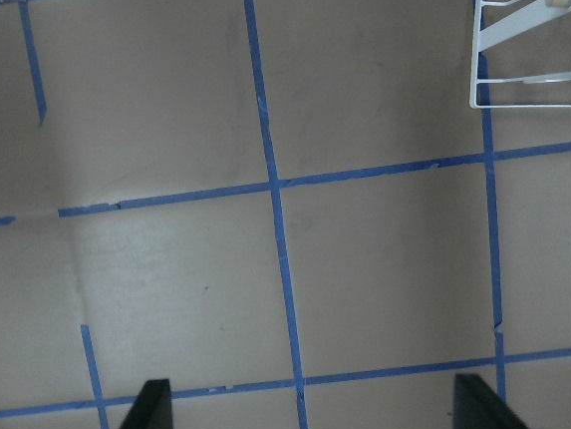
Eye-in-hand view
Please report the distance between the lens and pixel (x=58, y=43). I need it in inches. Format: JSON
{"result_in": 19.7}
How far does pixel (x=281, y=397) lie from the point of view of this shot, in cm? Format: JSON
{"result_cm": 56.0}
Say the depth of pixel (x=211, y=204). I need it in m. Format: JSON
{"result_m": 0.525}
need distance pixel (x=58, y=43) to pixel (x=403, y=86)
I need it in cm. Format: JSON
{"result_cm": 37.7}
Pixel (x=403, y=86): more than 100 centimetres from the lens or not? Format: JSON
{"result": false}
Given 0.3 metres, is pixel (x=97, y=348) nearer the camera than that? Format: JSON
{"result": false}
